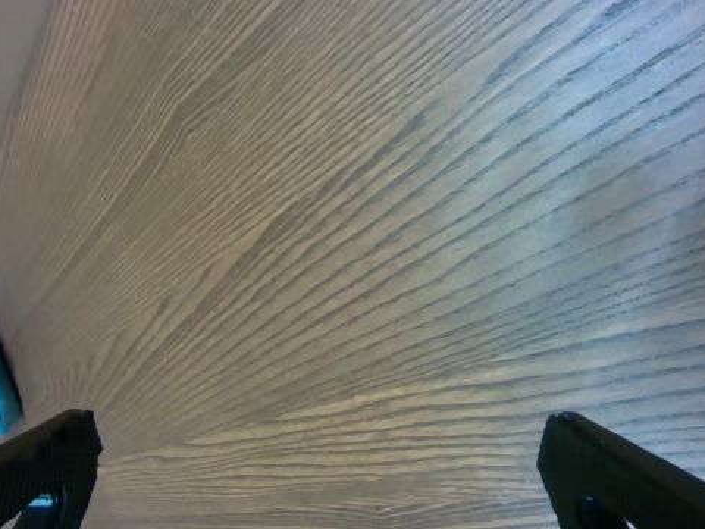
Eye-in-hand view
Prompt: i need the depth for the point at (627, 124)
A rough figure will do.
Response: 18 cm

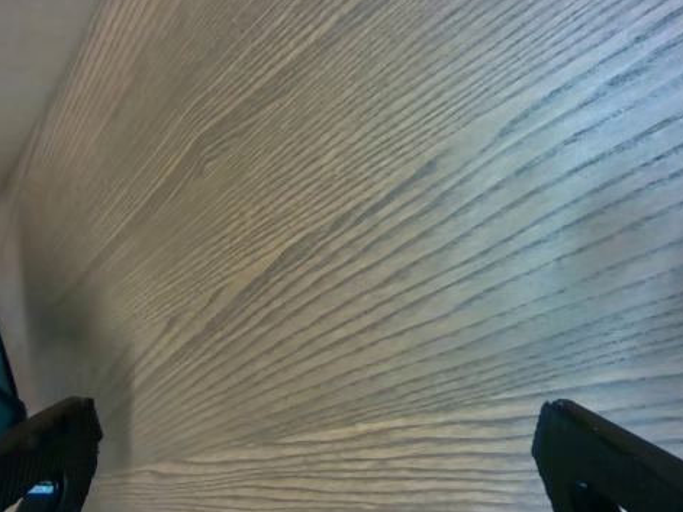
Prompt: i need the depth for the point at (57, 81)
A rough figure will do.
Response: 44 cm

